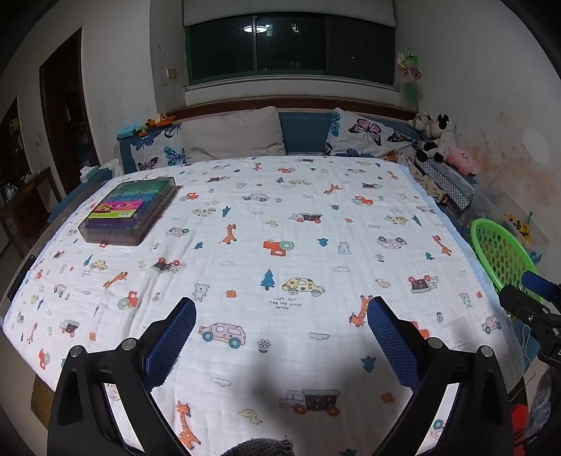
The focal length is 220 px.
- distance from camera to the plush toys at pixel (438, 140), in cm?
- I'd estimate 98.2 cm.
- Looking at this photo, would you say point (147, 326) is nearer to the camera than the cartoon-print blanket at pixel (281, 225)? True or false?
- true
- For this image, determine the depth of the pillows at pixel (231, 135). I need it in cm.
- Somewhere near 108.2 cm.
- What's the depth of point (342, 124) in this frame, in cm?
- Estimated at 110.3 cm.
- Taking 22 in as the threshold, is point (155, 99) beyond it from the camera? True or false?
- true
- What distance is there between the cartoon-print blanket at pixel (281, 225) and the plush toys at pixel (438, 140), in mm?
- ~1318 mm
